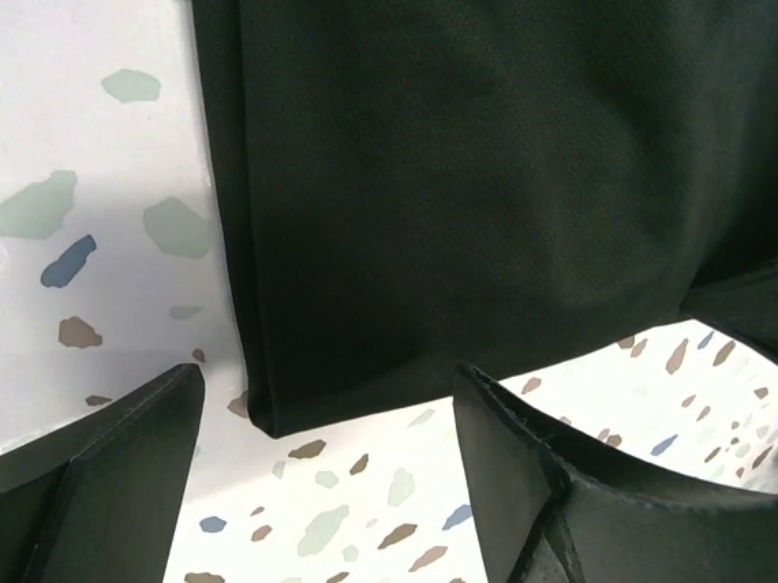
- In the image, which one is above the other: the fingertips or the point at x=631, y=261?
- The point at x=631, y=261.
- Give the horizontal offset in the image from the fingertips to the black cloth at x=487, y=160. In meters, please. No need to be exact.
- Right by 0.05m.
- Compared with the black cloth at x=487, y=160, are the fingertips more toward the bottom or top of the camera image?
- Bottom.
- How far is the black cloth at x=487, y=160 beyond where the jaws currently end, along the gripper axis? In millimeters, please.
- 51mm.
